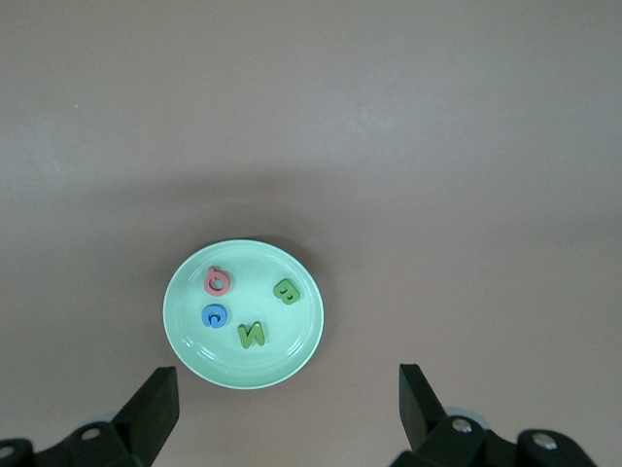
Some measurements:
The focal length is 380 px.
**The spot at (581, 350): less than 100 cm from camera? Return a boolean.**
true

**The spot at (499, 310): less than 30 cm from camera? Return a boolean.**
false

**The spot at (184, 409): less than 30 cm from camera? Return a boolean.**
false

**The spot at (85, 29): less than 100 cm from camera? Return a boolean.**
true

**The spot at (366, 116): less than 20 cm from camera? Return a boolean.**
false

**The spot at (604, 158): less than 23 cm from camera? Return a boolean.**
false

